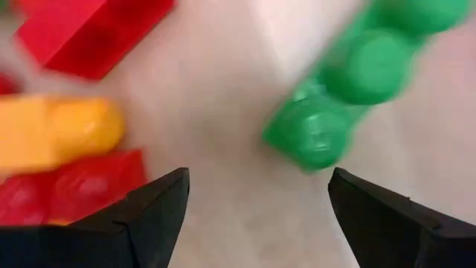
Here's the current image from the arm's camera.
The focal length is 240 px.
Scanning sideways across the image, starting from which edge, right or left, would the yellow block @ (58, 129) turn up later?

right

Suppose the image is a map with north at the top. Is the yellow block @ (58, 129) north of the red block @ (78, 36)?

no

